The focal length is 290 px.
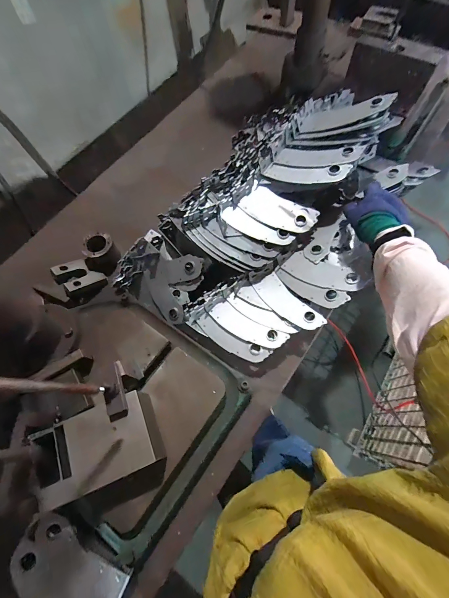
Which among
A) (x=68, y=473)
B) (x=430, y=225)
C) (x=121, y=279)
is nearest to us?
(x=68, y=473)

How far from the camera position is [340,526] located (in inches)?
8.49

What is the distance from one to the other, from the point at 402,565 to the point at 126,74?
1609 millimetres

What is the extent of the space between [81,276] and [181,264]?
0.261 meters

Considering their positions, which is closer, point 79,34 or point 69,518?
point 69,518

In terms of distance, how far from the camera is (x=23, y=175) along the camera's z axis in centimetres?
114.2

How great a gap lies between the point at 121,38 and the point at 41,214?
760 millimetres

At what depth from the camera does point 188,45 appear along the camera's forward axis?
1.298 m

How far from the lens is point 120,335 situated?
60.8cm

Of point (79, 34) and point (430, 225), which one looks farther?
point (430, 225)

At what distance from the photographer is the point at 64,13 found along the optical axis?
955 mm

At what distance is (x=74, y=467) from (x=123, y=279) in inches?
15.56

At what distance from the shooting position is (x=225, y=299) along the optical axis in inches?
25.38

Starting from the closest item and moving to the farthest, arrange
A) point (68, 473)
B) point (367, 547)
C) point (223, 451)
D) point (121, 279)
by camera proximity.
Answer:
point (367, 547) → point (68, 473) → point (223, 451) → point (121, 279)

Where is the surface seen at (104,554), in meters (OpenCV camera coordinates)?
(-0.193, 0.412, 0.462)

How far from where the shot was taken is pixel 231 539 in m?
0.359

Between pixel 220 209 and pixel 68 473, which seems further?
pixel 220 209

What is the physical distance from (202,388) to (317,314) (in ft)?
0.908

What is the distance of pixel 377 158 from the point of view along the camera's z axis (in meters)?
0.782

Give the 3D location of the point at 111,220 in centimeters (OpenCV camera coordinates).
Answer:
(-32.2, -22.4, 81.9)

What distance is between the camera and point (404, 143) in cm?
78.1

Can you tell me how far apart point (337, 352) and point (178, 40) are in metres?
1.556

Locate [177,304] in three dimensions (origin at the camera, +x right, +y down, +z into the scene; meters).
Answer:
(-0.108, 0.013, 0.654)
